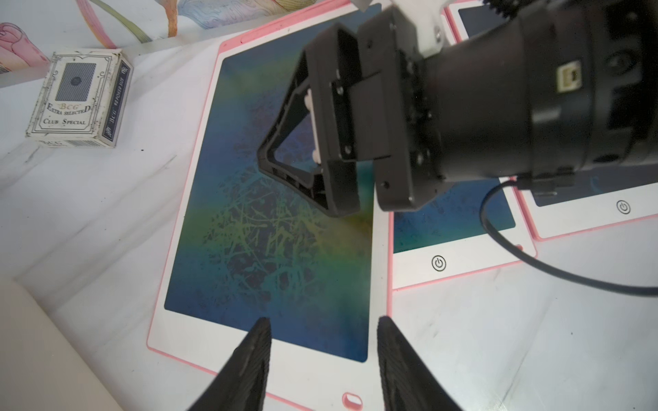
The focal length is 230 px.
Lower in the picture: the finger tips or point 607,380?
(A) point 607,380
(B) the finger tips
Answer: (A)
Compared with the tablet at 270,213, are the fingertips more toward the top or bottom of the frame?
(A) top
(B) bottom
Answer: (B)
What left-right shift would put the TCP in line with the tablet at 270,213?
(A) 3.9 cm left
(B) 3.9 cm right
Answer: (A)
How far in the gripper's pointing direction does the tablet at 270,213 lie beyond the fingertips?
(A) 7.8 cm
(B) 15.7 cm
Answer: (A)
